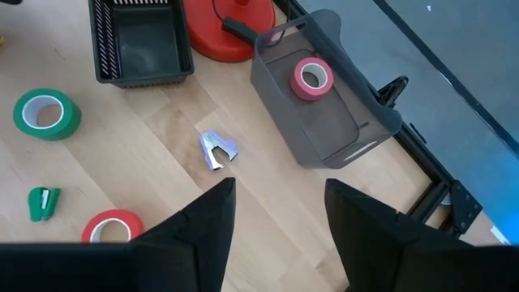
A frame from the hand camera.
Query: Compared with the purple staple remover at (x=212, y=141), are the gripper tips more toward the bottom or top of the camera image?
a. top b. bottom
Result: b. bottom
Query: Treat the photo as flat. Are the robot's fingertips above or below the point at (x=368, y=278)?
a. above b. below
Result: a. above
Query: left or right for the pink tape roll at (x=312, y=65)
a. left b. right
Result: b. right
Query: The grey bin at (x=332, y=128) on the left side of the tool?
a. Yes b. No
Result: b. No
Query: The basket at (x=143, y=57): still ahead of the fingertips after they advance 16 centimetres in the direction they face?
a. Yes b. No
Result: a. Yes
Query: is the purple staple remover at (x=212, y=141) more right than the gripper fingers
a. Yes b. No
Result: b. No
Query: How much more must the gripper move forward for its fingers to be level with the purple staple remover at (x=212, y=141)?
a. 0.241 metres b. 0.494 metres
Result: a. 0.241 metres
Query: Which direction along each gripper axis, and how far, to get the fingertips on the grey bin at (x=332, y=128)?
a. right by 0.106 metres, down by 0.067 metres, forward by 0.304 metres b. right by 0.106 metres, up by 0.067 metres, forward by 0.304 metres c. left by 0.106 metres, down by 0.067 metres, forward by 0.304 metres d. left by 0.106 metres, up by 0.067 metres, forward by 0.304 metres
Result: a. right by 0.106 metres, down by 0.067 metres, forward by 0.304 metres
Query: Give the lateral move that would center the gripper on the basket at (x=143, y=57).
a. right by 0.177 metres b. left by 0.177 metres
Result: b. left by 0.177 metres
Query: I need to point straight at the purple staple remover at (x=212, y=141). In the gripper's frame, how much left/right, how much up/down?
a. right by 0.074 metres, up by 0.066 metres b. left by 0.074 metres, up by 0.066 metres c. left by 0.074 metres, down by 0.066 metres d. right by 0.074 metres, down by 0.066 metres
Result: c. left by 0.074 metres, down by 0.066 metres
